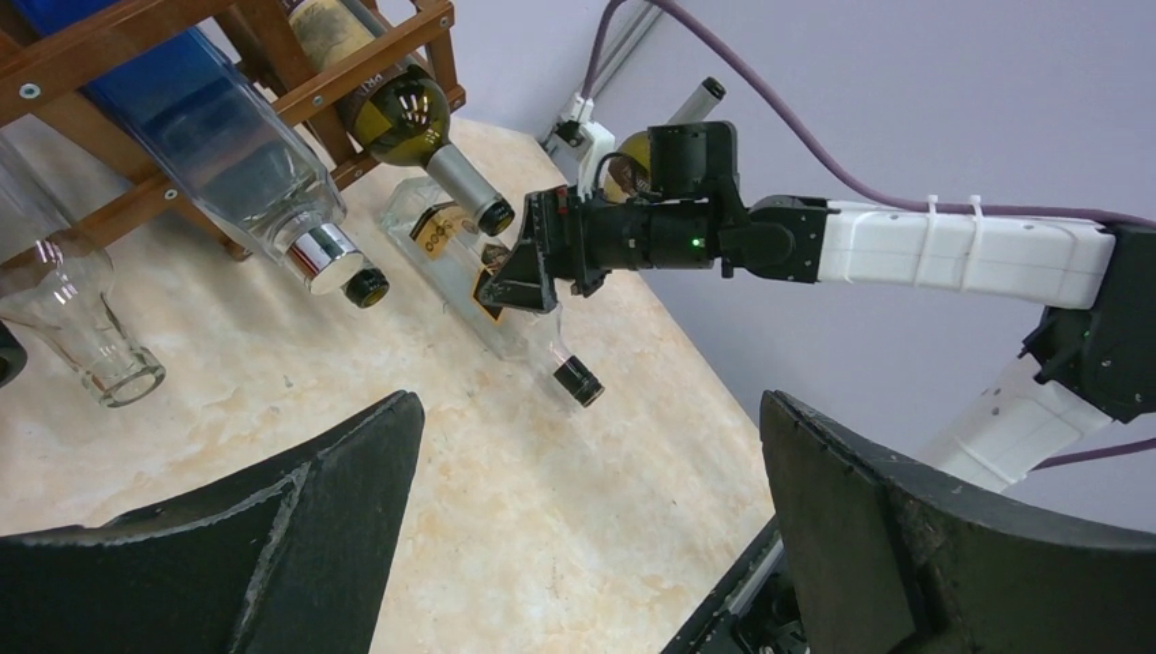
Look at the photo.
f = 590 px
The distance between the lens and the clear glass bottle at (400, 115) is 42.1cm.
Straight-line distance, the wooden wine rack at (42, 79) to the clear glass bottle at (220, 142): 6.5cm.
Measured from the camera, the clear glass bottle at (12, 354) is 18.1cm away.
